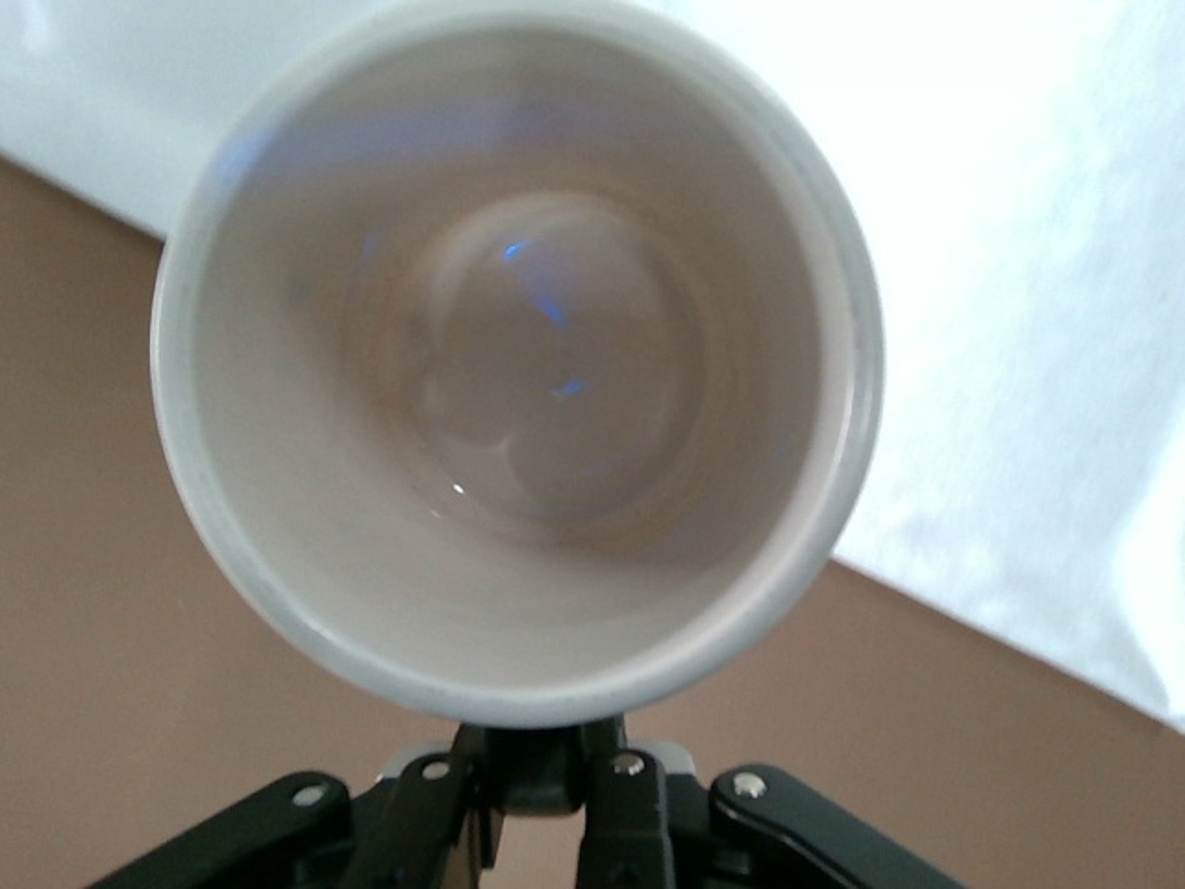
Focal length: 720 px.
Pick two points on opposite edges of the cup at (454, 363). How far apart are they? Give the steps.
Actual span ≈ 10.1 cm
Opposite edges: (152, 363), (880, 363)
Apparent span = 880 - 152 = 728 px
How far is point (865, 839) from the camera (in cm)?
9.7
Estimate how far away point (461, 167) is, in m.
0.144
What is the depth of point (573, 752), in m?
0.121
